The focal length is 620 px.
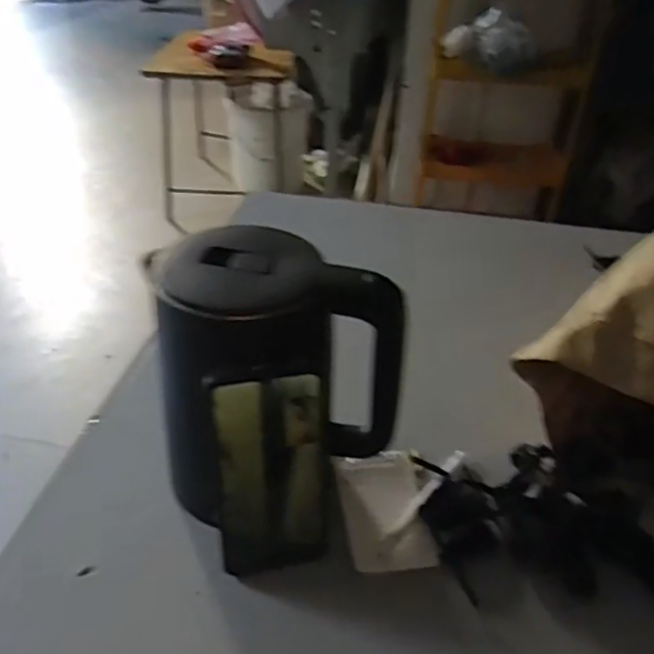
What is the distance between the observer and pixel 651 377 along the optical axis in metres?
0.513

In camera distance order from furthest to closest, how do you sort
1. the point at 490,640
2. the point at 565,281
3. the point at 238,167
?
1. the point at 238,167
2. the point at 565,281
3. the point at 490,640

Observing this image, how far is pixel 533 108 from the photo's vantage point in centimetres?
183.5

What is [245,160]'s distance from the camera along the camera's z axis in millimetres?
2383

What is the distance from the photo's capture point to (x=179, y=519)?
510 millimetres

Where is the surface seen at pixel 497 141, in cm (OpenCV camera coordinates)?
(53.7, -58.3, 194.0)

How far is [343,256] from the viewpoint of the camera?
0.832 metres

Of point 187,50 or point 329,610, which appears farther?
point 187,50

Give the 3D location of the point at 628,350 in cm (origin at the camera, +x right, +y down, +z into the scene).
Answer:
(25.2, 1.9, 51.6)

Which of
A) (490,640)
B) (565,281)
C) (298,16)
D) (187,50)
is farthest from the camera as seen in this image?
(187,50)

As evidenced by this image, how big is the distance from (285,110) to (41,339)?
127.8 cm

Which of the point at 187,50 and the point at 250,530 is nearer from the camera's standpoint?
the point at 250,530

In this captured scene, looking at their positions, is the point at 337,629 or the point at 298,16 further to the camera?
the point at 298,16

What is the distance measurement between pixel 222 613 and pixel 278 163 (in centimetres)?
199.7

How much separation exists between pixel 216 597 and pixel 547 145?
1746mm

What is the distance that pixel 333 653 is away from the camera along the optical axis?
1.408 feet

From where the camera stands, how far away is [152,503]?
523 millimetres

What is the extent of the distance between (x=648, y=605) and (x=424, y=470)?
19.3 centimetres

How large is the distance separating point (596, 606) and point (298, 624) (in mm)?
218

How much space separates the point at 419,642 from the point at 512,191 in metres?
1.755

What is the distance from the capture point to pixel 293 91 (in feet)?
7.985

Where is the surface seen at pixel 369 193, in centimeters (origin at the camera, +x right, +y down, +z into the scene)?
(16.3, -51.5, 238.4)

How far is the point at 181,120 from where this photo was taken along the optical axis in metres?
2.681
